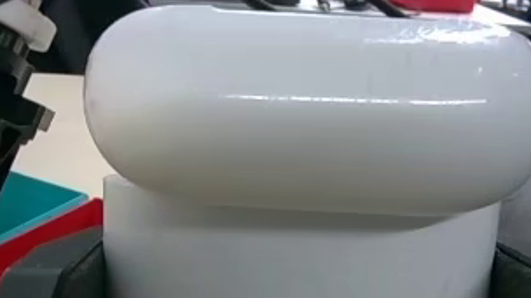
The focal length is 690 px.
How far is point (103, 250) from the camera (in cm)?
9.2
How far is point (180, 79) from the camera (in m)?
0.074
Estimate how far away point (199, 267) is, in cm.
8.6
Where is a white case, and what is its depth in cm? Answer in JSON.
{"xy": [315, 206], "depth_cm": 7.8}
